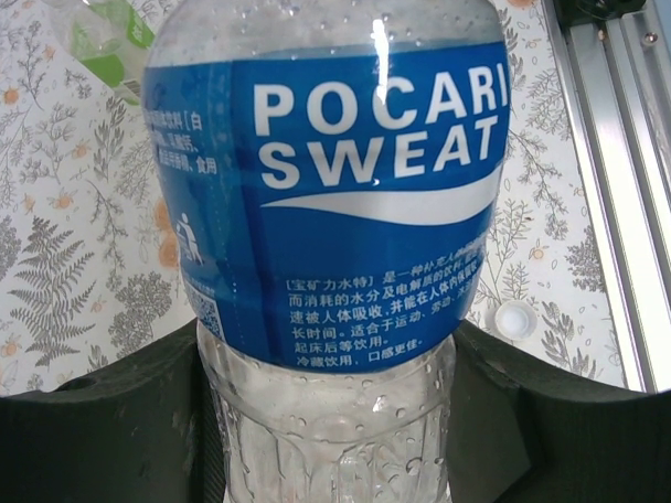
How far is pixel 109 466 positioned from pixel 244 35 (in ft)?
0.219

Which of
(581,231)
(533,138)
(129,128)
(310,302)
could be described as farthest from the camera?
(129,128)

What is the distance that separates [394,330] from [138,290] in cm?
39.2

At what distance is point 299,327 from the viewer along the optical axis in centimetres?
7.2

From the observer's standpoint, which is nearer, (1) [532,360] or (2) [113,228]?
(1) [532,360]

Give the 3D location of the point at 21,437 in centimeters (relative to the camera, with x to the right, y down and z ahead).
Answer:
(-3.6, 2.2, 4.9)

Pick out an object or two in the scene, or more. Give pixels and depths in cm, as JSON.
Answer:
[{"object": "aluminium rail", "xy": [611, 183], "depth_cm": 35.5}, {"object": "floral tablecloth", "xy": [60, 271], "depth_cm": 43.2}, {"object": "green-labelled bottle", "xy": [104, 34], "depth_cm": 35.1}, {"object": "loose white cap", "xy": [514, 319], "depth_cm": 34.1}]

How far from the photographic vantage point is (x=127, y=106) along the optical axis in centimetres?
46.4

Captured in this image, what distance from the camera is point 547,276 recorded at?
1.138 feet

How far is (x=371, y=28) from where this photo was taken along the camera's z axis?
0.059 metres

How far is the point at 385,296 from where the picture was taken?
0.070 m

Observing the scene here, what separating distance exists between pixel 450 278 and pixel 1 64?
653 mm

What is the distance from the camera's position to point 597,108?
371mm

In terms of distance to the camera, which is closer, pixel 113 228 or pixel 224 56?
pixel 224 56

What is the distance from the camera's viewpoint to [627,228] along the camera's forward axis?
0.345m

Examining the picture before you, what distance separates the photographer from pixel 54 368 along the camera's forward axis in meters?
0.407

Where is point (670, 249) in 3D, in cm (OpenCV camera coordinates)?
(26.1, -0.1, 33.6)

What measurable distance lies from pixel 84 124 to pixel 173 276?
21.5 cm
